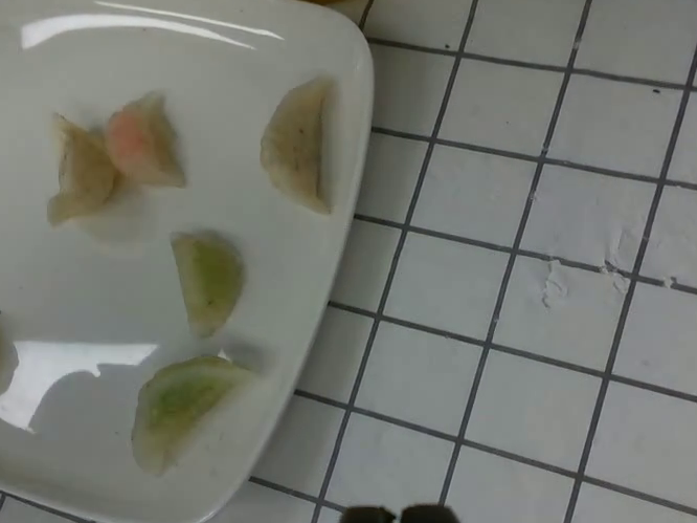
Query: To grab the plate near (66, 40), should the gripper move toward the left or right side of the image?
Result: left
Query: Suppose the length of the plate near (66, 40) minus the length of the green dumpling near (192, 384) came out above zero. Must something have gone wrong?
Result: no
